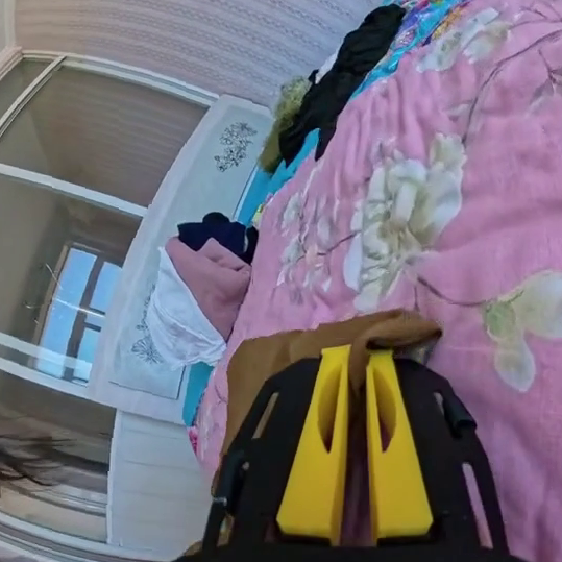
Estimate the distance from the camera to the spot at pixel (516, 545). Report lengths in metres. Reply in plain English.
Close to 0.052 metres.
If you measured straight from the spot at pixel (297, 196) to the spot at pixel (450, 286) with a ruler, what would you get, in metres? Reply in plain English.
Around 0.458 metres, point to point.
how far is it the spot at pixel (516, 545) to the spot at pixel (440, 308)
Report lengths in metres. Reply in plain English.
~0.124 metres
